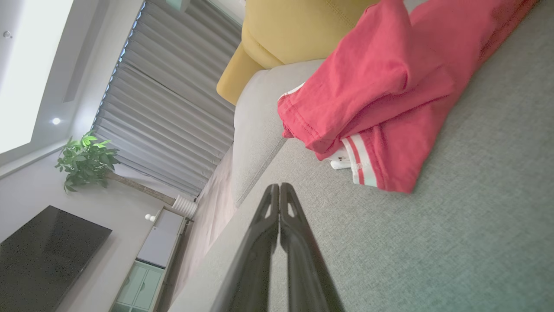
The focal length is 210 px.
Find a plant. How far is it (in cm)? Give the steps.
Location: (86, 157)
Edge pixels: (79, 140), (96, 184)
Span in pixels = √((96 − 79)² + (184 − 140)²) = 47 px
True span ≈ 65.6 cm
Distance from the camera = focal length × true span ÷ span in pixels = 210 × 65.6 ÷ 47 = 293.1 cm
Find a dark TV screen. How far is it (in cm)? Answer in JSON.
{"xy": [47, 255], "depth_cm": 191.4}
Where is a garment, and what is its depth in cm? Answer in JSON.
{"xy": [389, 86], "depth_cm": 15.3}
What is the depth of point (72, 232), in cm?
223.7
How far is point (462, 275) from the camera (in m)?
0.113
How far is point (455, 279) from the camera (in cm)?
11.5
